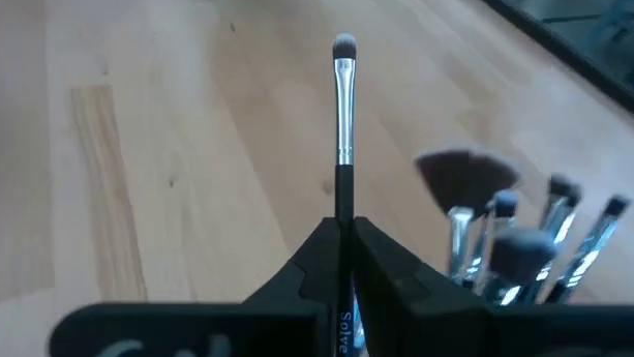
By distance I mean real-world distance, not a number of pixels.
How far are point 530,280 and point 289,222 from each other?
0.159 meters

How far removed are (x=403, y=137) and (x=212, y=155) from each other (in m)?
0.184

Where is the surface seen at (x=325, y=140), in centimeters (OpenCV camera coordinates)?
(0.8, -3.5, 31.4)

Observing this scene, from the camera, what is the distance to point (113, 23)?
0.361 m

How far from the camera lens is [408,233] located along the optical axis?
10.65 inches

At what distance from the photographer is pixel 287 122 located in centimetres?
31.8

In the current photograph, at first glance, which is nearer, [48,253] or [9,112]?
[48,253]

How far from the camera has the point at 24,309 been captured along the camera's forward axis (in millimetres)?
191

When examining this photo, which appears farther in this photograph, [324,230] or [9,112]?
[9,112]

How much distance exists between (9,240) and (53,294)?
0.050 m

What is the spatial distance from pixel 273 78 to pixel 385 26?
21.2 centimetres

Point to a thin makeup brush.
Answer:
(343, 113)

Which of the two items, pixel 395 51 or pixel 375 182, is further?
pixel 395 51

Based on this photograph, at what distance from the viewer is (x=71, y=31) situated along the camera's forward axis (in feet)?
1.116

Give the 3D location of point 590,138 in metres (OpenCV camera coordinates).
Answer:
(0.329, -0.049, 0.403)

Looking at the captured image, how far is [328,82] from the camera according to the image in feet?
1.205

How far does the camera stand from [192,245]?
231 mm

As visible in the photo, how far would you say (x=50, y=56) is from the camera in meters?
0.313
